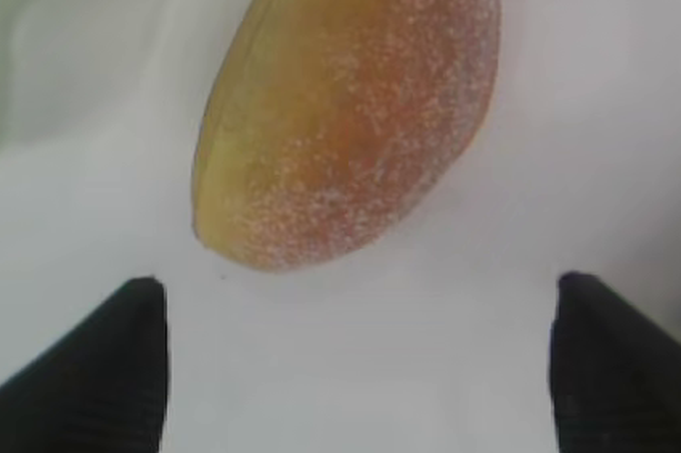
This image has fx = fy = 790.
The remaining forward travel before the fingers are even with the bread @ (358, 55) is 6.6 centimeters.
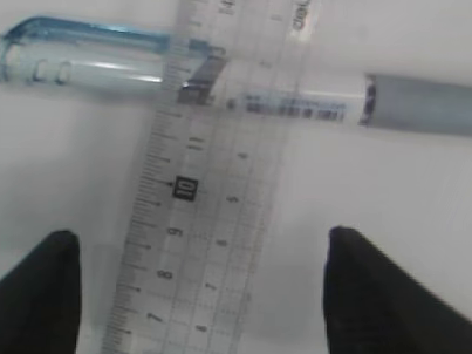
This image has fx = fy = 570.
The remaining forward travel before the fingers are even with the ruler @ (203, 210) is 1.3 centimeters.
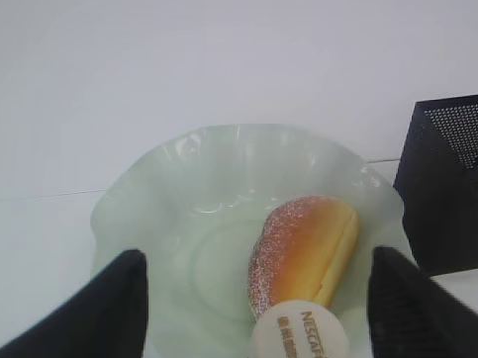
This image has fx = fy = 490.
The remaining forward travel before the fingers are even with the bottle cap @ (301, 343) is 2.1 centimeters.
